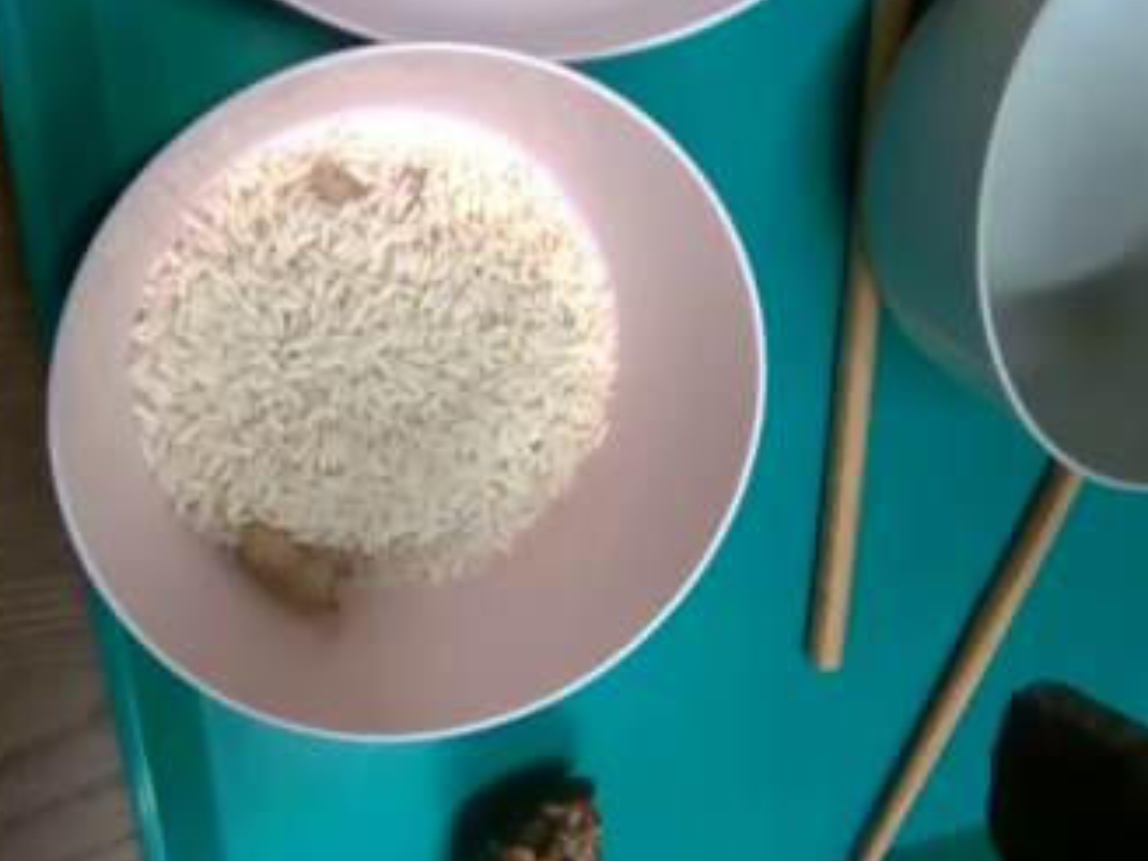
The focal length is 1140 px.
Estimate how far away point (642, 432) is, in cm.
22.2
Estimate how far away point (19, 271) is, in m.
0.214
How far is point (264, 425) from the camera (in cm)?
21.0
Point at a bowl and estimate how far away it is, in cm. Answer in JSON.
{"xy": [446, 656], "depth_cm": 21.3}
